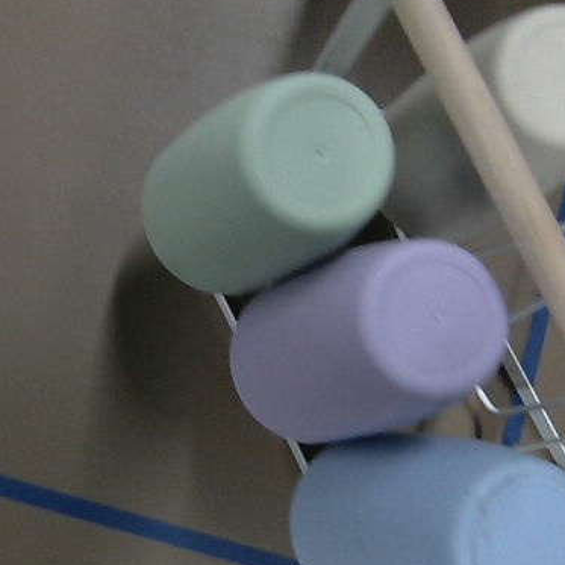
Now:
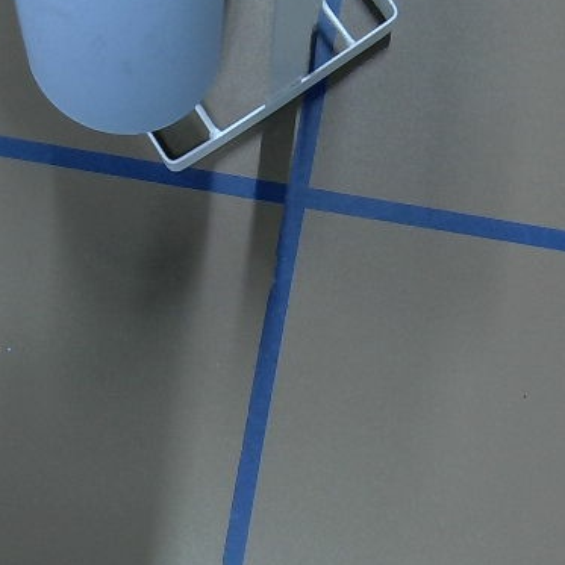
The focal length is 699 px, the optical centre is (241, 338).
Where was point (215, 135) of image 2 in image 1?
hidden
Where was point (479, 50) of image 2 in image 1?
out of view
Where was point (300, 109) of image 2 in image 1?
hidden
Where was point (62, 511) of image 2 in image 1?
out of view
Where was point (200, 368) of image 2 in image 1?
out of view
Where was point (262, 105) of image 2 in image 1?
hidden
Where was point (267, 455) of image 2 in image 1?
out of view
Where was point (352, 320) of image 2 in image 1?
out of view
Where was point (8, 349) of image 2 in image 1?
out of view
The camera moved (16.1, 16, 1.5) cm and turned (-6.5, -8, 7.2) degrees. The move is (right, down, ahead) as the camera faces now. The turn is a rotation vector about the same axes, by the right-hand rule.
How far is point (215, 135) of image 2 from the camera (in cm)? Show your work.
Same point in image 1: hidden, so can't triangulate
Depth by eye ≈ 33.3 cm
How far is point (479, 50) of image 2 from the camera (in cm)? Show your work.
Same point in image 1: out of view, so can't triangulate
Depth by eye ≈ 34.3 cm
